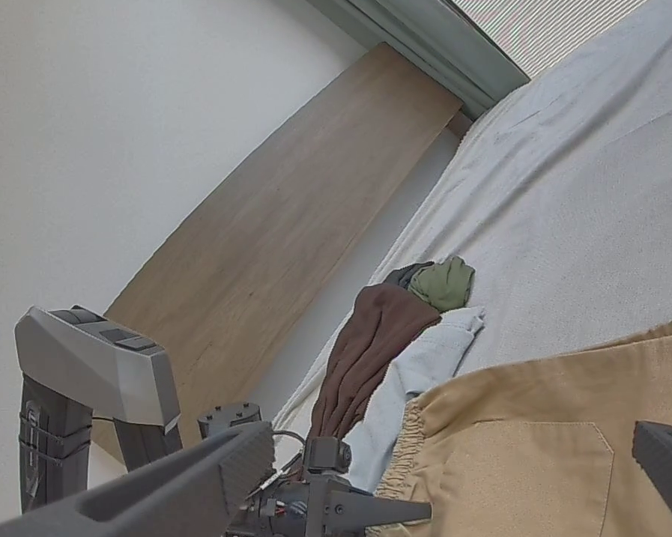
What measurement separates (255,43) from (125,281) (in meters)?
0.853

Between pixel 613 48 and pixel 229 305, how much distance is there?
109.4 centimetres

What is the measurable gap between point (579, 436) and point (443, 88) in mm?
1369

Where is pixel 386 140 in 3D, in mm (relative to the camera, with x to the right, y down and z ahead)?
(151, -412, 1210)

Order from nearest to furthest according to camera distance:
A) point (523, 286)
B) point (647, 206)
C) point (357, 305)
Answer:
point (647, 206) < point (523, 286) < point (357, 305)

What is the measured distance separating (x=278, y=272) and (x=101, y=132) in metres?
0.646

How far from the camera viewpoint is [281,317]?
3.346 ft

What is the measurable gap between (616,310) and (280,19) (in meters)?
1.444

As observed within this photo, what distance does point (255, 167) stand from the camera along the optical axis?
43.30 inches

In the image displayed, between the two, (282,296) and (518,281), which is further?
(282,296)

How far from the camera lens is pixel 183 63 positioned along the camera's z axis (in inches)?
44.79

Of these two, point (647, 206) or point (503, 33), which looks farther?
point (503, 33)

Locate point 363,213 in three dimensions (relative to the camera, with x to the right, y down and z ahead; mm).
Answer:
(78, -161, 1134)

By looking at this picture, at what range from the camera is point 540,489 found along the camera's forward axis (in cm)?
20.9

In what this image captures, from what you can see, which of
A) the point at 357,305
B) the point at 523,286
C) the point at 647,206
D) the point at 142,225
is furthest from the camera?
the point at 142,225

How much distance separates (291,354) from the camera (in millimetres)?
1015

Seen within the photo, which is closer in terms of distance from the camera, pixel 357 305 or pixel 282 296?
pixel 357 305

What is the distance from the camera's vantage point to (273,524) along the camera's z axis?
1.010ft

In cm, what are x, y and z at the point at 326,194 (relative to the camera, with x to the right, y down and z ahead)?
(-3.2, -21.2, 112.4)

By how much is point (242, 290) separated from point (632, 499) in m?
0.952

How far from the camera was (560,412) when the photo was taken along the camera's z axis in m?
0.230

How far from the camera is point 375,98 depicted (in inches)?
48.81

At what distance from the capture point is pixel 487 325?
0.438m
